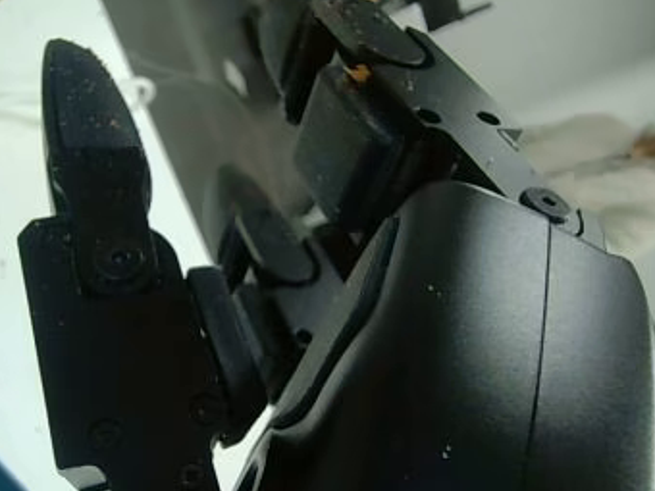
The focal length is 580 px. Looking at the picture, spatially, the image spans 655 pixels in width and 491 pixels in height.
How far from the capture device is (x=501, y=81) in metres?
3.827

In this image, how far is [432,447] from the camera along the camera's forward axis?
6.1 centimetres

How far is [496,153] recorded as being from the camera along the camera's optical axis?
97 millimetres

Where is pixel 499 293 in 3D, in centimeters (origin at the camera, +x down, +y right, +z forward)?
(0.6, 2.1, 7.4)

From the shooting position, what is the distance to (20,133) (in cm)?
34.7

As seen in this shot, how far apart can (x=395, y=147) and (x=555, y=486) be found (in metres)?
0.056

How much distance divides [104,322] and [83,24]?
45.1cm

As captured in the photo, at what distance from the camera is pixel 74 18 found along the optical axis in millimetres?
442

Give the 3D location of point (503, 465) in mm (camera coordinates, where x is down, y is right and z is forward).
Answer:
(23, 19, 62)

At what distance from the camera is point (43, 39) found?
0.398m

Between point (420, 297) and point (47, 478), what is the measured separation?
28.6 centimetres

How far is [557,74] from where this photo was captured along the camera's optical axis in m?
3.783

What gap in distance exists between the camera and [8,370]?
0.916 feet

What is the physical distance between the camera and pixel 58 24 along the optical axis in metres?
0.422

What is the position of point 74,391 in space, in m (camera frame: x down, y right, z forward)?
(0.019, -0.033, 0.070)

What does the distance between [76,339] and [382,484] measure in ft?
0.145
